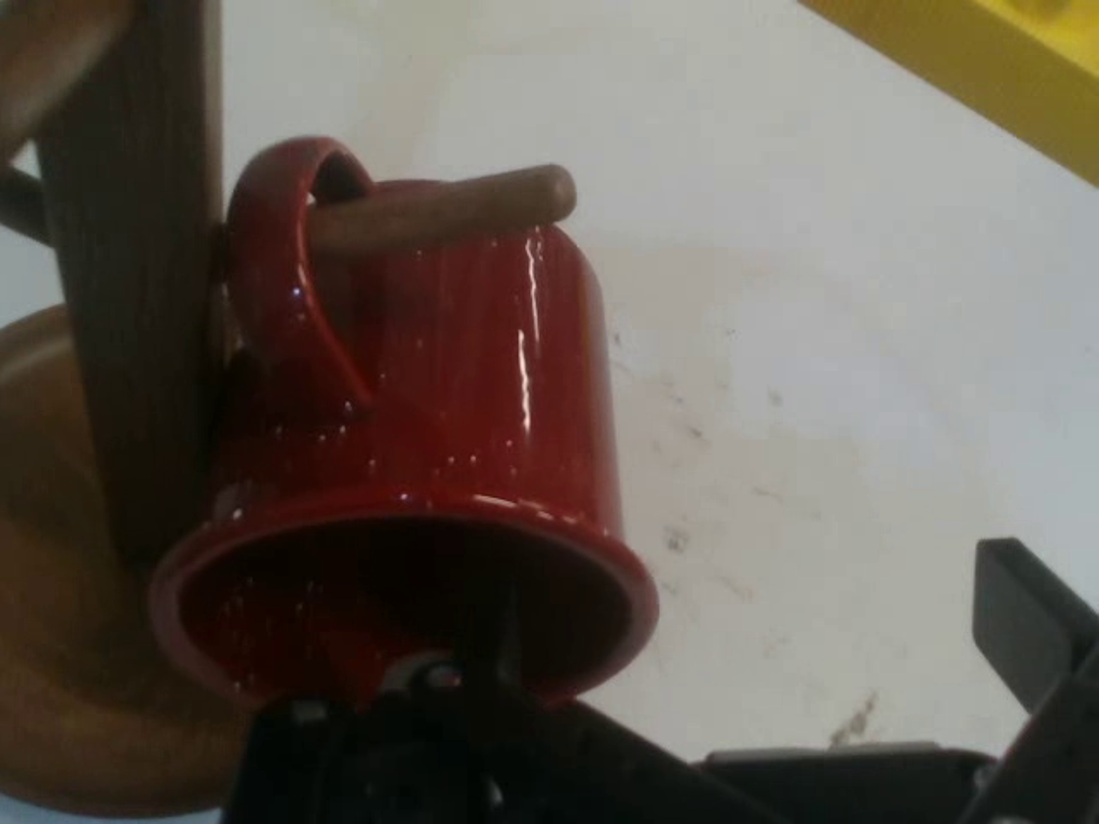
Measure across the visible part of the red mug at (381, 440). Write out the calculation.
Physical size ≈ 8.0 cm
Edges: (224, 408), (616, 489)
Apparent size = √((616 - 224)² + (489 - 408)²) = 400 px
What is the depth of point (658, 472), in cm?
34.2
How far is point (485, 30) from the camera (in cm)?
43.2
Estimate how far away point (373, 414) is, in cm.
18.8
